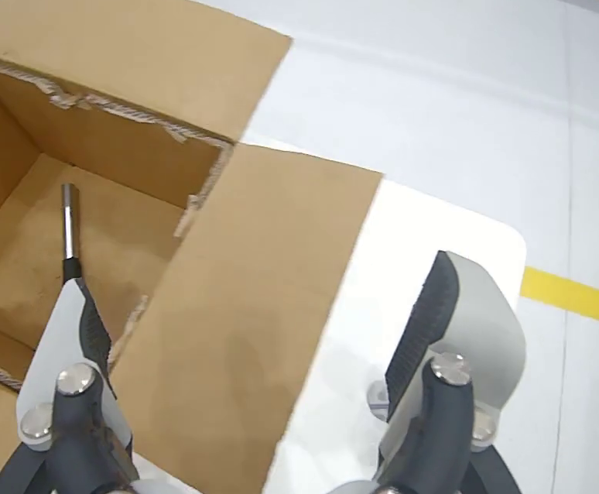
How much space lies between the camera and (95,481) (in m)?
0.07

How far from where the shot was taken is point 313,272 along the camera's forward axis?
10.40 inches

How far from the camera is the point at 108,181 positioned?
1.526ft

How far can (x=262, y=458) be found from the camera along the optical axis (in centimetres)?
22.2

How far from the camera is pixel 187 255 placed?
0.27 m

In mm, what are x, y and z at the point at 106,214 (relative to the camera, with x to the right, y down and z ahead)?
(-241, -35, 447)

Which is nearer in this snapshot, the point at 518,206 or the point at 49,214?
the point at 49,214

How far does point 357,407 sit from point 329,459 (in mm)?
56

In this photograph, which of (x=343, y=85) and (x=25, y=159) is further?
(x=343, y=85)

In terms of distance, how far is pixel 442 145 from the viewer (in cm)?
132.2

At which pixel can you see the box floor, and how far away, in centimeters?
[124, 237], 43.8 centimeters

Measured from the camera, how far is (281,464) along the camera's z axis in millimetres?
365

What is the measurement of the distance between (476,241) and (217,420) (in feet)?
1.25

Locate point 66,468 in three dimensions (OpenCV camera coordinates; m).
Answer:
(-0.046, 0.044, 0.069)

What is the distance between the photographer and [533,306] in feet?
3.47

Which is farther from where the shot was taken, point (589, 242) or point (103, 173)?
point (589, 242)

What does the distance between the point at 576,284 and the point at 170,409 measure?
49.03 inches

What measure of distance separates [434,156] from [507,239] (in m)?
0.88
